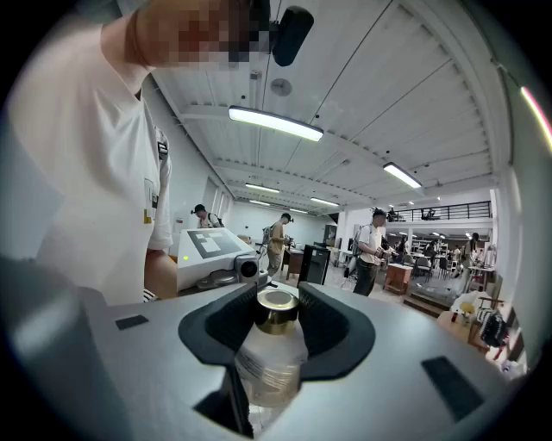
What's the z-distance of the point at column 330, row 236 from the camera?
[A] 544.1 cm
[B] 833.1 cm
A
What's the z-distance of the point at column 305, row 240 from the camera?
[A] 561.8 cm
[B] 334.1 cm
A
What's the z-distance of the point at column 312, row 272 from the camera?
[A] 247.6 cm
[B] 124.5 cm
A
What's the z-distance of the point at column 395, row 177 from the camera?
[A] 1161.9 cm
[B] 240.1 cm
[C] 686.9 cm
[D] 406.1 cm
B
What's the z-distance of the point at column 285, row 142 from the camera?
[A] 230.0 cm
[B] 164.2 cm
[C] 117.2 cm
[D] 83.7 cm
A
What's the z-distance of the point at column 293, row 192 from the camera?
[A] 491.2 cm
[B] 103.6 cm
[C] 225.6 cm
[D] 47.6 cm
A
